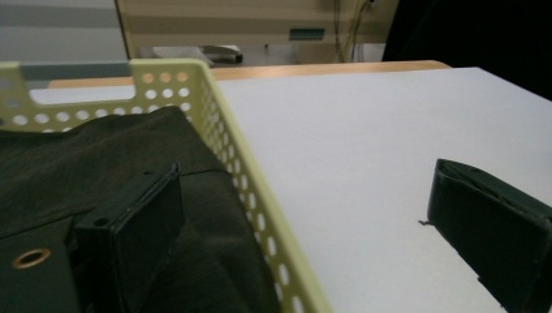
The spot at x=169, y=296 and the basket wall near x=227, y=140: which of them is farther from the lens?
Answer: basket wall near x=227, y=140
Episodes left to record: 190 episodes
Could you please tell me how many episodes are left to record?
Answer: 190 episodes
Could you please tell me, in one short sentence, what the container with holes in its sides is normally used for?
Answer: It is normally used for holding, storing or carrying items such as laundry.
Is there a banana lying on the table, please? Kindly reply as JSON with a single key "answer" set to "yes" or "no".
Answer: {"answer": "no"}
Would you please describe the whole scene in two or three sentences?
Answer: A pale yellow perforated plastic basket with dark fabric inside sits on the left side of a white tabletop. Two dark gripper fingers reach in from the lower left and the right, and the rest of the table looks mostly clear. Behind the table there are pale panels, some cables and a dark area at the upper right.
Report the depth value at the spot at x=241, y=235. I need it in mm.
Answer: 129
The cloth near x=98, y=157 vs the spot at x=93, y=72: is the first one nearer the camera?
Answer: yes
